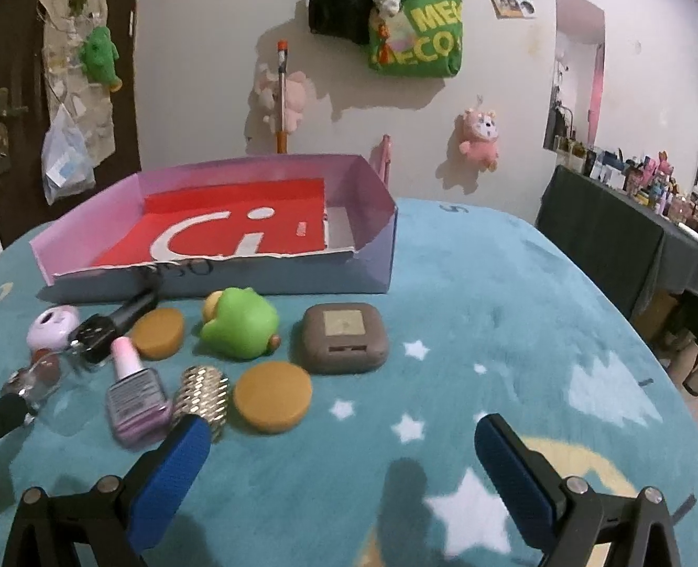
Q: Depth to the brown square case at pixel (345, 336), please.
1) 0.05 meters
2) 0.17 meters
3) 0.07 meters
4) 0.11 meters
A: 2
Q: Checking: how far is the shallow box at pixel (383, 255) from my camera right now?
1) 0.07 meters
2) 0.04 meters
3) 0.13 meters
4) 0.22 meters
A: 4
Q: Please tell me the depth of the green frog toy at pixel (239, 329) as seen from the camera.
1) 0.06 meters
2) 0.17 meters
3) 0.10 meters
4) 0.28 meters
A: 2
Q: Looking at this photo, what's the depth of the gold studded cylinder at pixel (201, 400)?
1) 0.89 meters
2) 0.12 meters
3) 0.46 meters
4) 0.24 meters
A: 2
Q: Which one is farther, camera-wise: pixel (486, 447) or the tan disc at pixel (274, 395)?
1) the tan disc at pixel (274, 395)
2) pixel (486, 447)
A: 1
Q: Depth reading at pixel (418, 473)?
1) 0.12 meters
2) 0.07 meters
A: 1
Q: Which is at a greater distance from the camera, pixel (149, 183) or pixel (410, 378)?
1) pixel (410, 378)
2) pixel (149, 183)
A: 2
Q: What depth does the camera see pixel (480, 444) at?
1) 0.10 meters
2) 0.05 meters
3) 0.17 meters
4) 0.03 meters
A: 1
